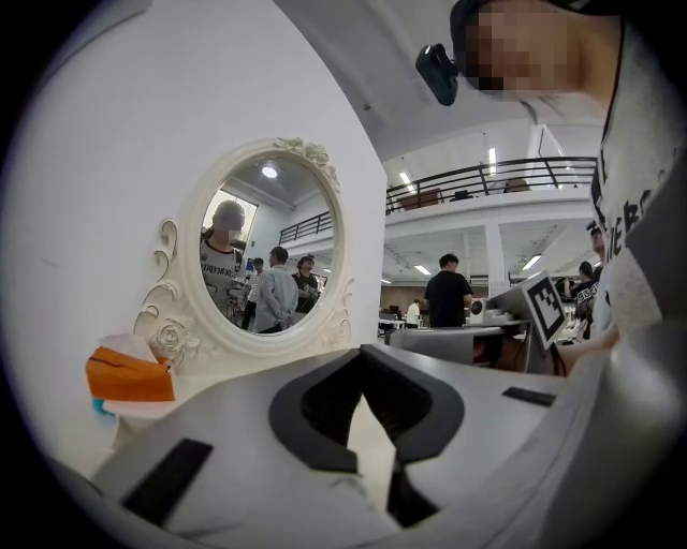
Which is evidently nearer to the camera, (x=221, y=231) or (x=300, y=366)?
(x=300, y=366)

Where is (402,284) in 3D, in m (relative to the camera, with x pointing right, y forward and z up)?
(1.675, 5.114, -0.445)

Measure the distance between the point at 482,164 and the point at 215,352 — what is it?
13.918 feet

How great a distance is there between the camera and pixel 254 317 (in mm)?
392

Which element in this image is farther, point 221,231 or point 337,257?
point 337,257

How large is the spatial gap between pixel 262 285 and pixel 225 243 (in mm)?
150

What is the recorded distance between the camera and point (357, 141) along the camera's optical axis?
791 millimetres

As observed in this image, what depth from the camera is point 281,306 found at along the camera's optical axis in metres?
0.466

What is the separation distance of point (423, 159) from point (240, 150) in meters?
3.482

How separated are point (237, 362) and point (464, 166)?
159.54 inches

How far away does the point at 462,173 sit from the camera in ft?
8.379

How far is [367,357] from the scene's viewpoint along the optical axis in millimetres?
97

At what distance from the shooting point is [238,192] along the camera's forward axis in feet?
1.193

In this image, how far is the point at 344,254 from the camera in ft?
2.120

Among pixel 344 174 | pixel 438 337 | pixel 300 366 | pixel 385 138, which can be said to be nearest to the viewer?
pixel 300 366

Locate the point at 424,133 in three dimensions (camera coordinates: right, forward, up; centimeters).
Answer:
(129.4, 217.5, 241.4)

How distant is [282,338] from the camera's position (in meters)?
0.436

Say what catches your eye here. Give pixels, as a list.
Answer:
- tissue box [129, 374]
